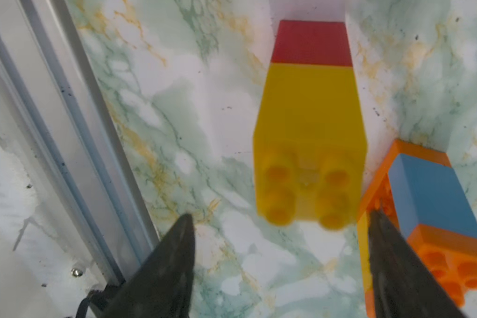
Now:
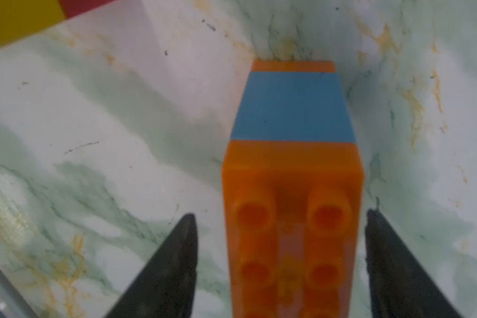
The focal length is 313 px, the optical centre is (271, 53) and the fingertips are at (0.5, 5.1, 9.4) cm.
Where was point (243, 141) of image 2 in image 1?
[425, 225]
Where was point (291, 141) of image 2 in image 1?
[448, 234]
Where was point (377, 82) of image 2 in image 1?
[467, 171]
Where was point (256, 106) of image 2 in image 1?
[418, 196]
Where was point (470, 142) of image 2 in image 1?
out of view
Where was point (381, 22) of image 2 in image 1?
out of view
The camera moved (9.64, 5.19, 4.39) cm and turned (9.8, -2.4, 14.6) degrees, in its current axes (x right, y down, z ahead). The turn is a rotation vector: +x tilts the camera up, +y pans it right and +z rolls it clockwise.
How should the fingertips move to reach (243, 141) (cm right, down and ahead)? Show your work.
Same point in image 1: (425, 225)
Lens distortion: small
Corrected for the turn = (425, 225) rotated by (-9.8, 2.4, -14.6) degrees = (511, 253)
Disparity in x = 511 - 243 = 268 px
Pixels from centre = 511 - 271 = 240 px
Depth = (focal length * move right - pixels from centre * move ahead) / disparity = (313 * 9.64 - 240 * 4.39) / 268 = (3017.32 - 1053.6) / 268 = 1963.72 / 268 = 7.3 cm
Right of the camera: about -0.7 cm
Down from the camera: about 1.9 cm
Offset = (right, down, depth) - fingertips = (-0.7, 1.9, 7.3) - (0.5, 5.1, 9.4) = (-1.2, -3.2, -2.1) cm
Between the fingers? no
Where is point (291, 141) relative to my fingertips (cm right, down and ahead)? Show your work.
Same point in image 1: (448, 234)
Lens distortion: small
Corrected for the turn = (448, 234) rotated by (-9.8, 2.4, -14.6) degrees = (541, 258)
Disparity in x = 541 - 291 = 250 px
Pixels from centre = 541 - 271 = 270 px
Depth = (focal length * move right - pixels from centre * move ahead) / disparity = (313 * 9.64 - 270 * 4.39) / 250 = (3017.32 - 1185.3) / 250 = 1832.02 / 250 = 7.3 cm
Right of the camera: about 0.5 cm
Down from the camera: about 1.9 cm
Offset = (right, down, depth) - fingertips = (0.5, 1.9, 7.3) - (0.5, 5.1, 9.4) = (0.0, -3.2, -2.1) cm
Between the fingers? no
